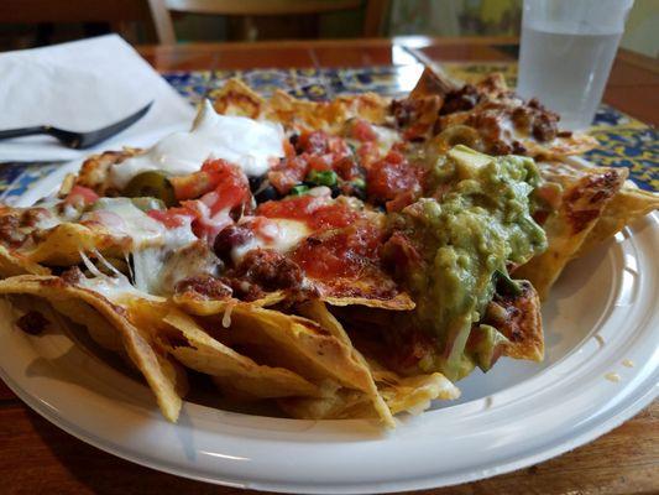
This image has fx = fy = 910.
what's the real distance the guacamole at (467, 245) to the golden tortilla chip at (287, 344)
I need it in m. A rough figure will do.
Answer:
0.07 metres
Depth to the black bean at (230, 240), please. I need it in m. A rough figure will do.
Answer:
Maybe 0.33 metres.
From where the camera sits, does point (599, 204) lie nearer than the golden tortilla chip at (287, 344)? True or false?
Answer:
False.
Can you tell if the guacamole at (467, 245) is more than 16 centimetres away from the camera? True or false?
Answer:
True.
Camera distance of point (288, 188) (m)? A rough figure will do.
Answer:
0.39 metres, roughly.
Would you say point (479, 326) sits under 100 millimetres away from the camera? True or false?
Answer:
False.
